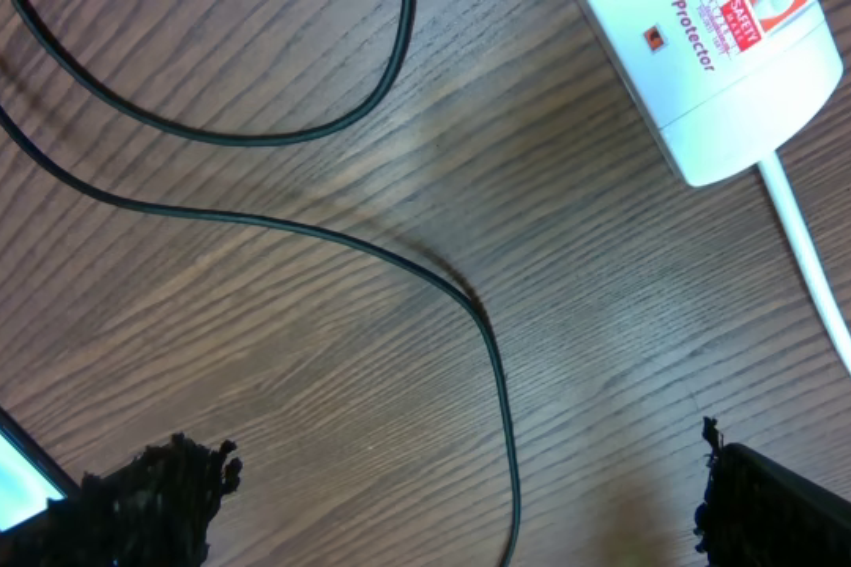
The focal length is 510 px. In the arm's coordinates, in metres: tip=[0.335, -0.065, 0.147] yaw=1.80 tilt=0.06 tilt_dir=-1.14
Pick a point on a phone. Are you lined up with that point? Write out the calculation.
Phone: pixel (18, 479)
Where the gripper would land: (488, 213)
Error right in the picture ~ -0.297 m
Error up in the picture ~ -0.182 m
Picture right, in the arm's axes = (cos(yaw), sin(yaw)) = (cos(1.80), sin(1.80)) = (-0.227, 0.974)
Picture up, in the arm's axes = (-sin(yaw), cos(yaw)) = (-0.974, -0.227)
Move = error right * picture right + error up * picture up = -0.297 * (-0.227, 0.974) + (-0.182) * (-0.974, -0.227) = (0.245, -0.248) m
Target = tip + move = (0.335, -0.065) + (0.245, -0.248) = (0.580, -0.313) m
Length of the move = sqrt(0.245**2 + (-0.248)**2) = 0.349 m
Lined up (within 0.02 m)? 0.349 >= 0.02, so no
